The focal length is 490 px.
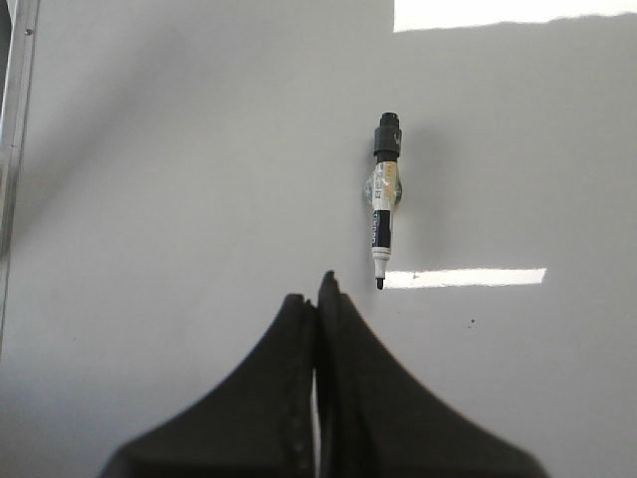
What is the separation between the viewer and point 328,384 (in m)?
0.094

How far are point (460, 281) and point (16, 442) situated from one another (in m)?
0.351

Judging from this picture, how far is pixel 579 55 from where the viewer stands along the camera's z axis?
40.7cm

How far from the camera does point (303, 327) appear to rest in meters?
0.101

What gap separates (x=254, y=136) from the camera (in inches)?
15.98

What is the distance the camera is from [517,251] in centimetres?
37.5

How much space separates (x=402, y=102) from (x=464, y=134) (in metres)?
0.057

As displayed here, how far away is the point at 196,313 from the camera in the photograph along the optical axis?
377mm

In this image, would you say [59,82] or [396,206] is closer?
[396,206]

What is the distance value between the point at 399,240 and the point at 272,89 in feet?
0.545

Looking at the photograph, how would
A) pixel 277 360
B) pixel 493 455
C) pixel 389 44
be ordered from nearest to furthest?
pixel 493 455
pixel 277 360
pixel 389 44

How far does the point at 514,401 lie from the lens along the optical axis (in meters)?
0.351

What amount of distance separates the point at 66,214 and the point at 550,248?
0.383 m

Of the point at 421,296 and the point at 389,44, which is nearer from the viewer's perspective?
the point at 421,296

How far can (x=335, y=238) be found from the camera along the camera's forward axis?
384 millimetres

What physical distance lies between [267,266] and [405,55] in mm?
212

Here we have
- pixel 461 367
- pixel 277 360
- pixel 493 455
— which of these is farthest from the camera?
pixel 461 367

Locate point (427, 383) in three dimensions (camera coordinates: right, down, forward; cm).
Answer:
(7.9, 12.2, 35.7)

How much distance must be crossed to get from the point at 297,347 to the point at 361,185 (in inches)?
12.16

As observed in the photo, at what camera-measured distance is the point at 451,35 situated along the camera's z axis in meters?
0.417

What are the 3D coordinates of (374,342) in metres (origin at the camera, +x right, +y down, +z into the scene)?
(0.011, 0.024, 0.092)

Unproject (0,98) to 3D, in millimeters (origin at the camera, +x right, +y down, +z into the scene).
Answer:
(-271, -101, 418)
